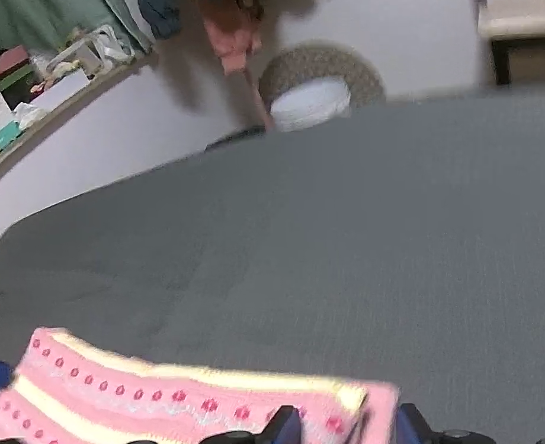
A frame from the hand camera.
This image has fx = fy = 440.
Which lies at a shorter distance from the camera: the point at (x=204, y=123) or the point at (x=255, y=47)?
Looks like the point at (x=255, y=47).

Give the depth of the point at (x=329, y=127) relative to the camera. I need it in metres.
0.49m or so.

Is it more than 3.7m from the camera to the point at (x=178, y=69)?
no

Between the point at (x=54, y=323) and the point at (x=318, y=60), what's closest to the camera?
The nearer one is the point at (x=54, y=323).

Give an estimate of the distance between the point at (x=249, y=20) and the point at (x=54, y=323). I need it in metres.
Best guess: 1.20m.

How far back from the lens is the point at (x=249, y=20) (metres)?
It's about 1.34m away.

